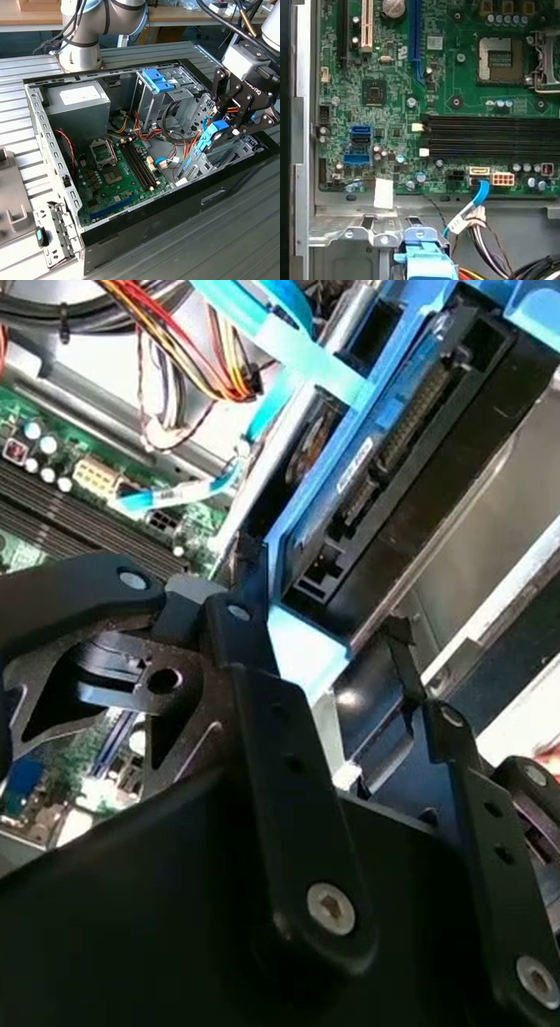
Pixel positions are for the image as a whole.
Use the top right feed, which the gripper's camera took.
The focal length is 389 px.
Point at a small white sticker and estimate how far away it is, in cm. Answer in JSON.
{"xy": [383, 194], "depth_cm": 28.6}
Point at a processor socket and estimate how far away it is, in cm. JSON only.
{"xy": [504, 59], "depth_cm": 33.6}
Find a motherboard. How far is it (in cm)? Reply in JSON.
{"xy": [476, 73], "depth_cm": 33.6}
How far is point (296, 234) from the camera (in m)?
0.18
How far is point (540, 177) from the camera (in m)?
0.34
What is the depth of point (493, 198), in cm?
35.1
